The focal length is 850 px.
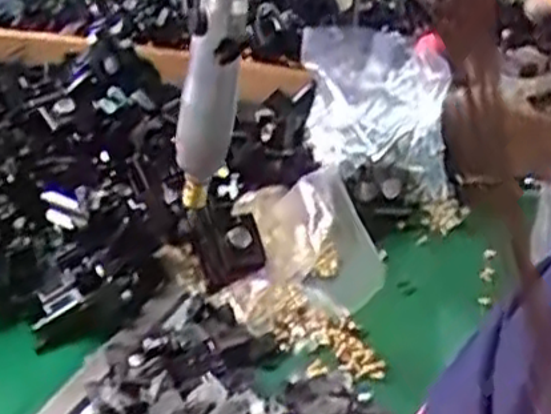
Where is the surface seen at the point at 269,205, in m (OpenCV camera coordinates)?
(-0.006, -0.001, 0.803)

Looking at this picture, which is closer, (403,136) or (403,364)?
(403,364)

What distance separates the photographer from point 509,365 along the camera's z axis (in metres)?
0.322

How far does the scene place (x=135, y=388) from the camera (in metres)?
0.568

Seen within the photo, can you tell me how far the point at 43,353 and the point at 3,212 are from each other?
0.541ft

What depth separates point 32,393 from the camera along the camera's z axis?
0.604 metres

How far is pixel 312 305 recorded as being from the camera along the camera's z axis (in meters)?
0.724

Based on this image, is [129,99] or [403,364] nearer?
[403,364]

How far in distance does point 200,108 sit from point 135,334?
0.179 m

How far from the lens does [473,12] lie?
185.7cm

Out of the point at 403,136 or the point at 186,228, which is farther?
the point at 403,136

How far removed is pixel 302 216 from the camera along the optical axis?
0.804 metres

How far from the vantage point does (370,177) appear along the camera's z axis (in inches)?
33.64

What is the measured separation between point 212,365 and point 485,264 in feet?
1.050

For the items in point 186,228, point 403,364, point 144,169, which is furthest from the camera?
point 144,169

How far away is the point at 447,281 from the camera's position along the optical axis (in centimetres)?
79.1

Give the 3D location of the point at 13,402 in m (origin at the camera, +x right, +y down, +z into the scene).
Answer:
(-0.184, 0.138, 0.597)

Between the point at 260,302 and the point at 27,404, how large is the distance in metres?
0.204

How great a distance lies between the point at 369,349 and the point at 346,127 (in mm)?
304

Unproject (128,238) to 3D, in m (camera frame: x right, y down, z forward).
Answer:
(-0.123, 0.027, 0.713)

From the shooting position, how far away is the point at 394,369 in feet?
2.173

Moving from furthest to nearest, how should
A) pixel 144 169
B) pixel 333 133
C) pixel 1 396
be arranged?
pixel 333 133
pixel 144 169
pixel 1 396

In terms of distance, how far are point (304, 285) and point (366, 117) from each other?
0.253m
